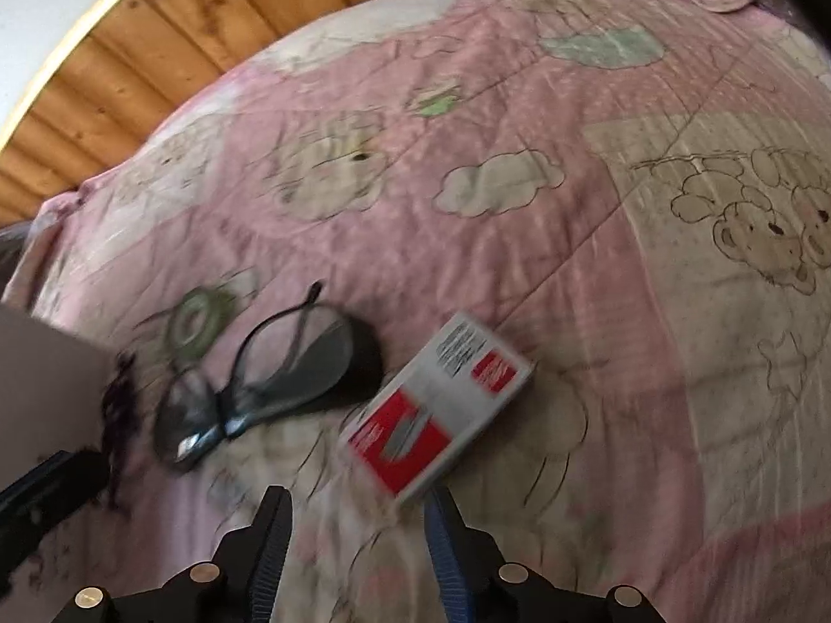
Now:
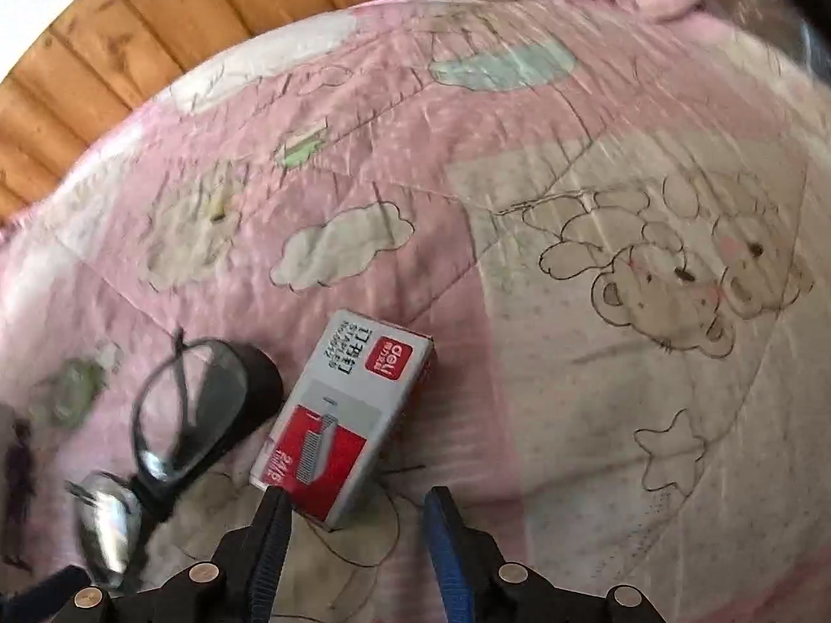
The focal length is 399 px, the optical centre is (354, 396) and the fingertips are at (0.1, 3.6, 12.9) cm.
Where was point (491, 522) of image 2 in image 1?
[665, 409]
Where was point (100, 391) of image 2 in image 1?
[235, 314]
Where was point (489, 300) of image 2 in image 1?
[637, 233]
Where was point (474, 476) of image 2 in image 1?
[648, 370]
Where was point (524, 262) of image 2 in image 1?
[659, 206]
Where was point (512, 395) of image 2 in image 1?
[668, 304]
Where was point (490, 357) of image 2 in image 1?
[646, 275]
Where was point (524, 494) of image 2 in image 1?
[688, 384]
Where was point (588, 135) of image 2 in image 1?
[688, 112]
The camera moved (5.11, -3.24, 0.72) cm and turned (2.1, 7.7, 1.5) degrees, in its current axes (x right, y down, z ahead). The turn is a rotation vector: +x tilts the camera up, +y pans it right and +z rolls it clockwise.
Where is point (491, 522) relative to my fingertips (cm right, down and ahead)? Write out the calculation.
Same point in image 1: (665, 409)
Lens distortion: too large to triangulate
Estimated depth: about 11.5 cm
Right of the camera: about 4.3 cm
Down from the camera: about 3.9 cm
Offset = (right, down, depth) - fingertips = (4.3, 3.9, 11.5) - (0.1, 3.6, 12.9) = (4.2, 0.3, -1.4) cm
Between the fingers? maybe
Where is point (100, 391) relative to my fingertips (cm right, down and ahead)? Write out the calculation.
Same point in image 1: (235, 314)
Lens distortion: too large to triangulate
Estimated depth: about 19.5 cm
Right of the camera: about -14.5 cm
Down from the camera: about -0.3 cm
Offset = (right, down, depth) - fingertips = (-14.5, -0.3, 19.5) - (0.1, 3.6, 12.9) = (-14.6, -3.9, 6.6) cm
Between the fingers? no
